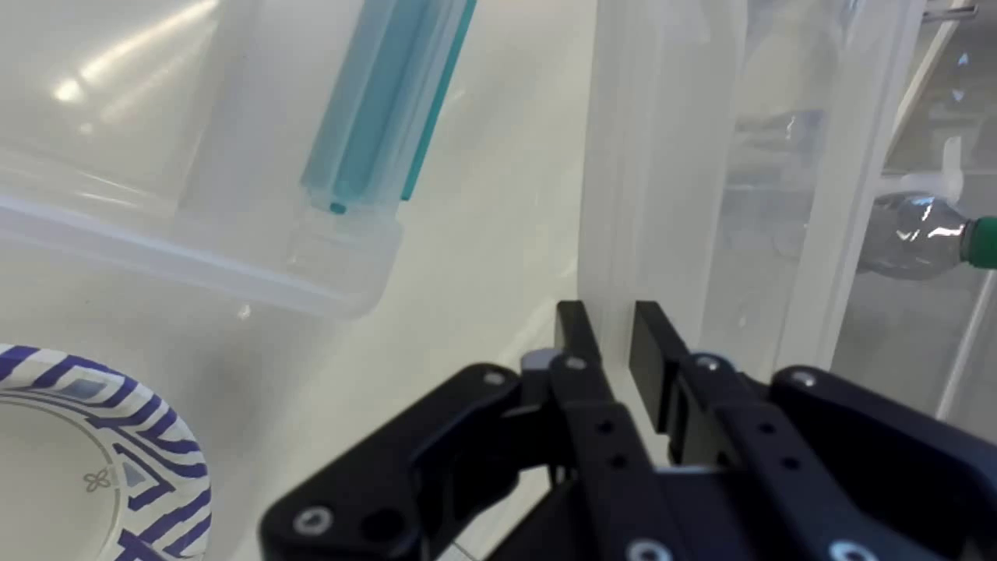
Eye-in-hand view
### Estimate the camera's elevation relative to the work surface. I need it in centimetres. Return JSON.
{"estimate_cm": 27.5}

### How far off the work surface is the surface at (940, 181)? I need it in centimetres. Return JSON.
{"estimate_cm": 18.0}

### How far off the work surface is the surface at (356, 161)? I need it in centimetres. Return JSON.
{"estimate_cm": 11.4}

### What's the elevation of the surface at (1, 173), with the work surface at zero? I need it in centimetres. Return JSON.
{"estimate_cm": 0.0}

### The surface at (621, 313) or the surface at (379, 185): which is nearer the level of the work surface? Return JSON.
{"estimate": "surface at (379, 185)"}

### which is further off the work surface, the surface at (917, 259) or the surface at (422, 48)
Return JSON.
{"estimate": "surface at (917, 259)"}

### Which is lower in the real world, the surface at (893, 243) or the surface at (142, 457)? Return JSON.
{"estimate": "surface at (142, 457)"}

